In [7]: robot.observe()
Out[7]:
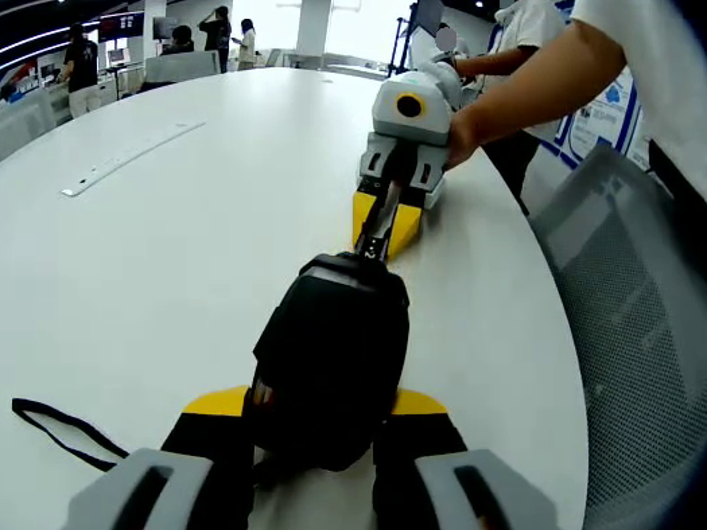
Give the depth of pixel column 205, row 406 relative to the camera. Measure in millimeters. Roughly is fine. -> I'd say 85 millimetres.
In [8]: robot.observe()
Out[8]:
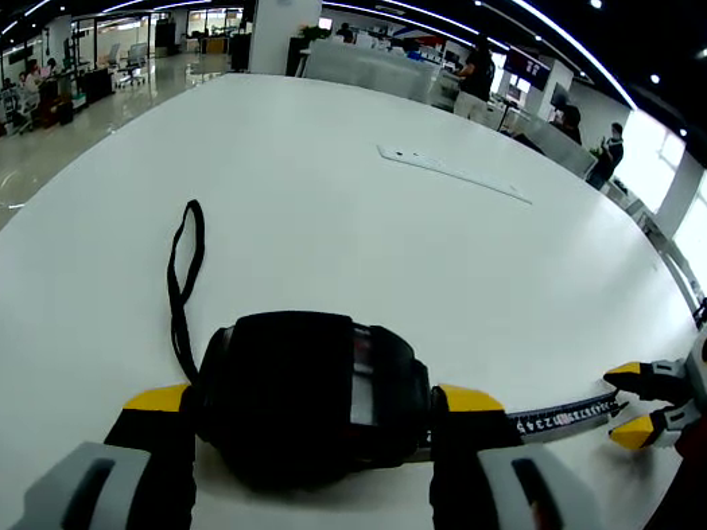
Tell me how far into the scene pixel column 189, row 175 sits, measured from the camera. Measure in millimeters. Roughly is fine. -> About 252 millimetres from the camera.
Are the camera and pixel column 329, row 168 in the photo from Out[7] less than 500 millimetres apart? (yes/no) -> yes
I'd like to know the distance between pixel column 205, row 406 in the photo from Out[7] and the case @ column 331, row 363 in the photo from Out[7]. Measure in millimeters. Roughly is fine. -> They're about 56 millimetres apart.
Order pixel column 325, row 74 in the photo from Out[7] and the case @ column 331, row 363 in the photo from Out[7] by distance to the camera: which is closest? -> The case @ column 331, row 363 in the photo from Out[7] is nearer the lens.
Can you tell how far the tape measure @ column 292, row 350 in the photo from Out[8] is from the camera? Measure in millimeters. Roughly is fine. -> Maybe 70 millimetres.
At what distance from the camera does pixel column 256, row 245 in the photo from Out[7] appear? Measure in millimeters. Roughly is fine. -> The depth is 213 millimetres.
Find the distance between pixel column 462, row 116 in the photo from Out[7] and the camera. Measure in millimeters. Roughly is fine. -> Approximately 294 millimetres.
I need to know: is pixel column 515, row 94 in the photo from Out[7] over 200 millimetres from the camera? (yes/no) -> yes
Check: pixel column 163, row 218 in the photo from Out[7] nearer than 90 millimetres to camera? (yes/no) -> no
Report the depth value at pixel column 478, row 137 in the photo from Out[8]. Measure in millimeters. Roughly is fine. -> Its depth is about 683 millimetres.
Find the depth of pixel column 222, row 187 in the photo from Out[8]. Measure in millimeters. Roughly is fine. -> 248 millimetres from the camera.
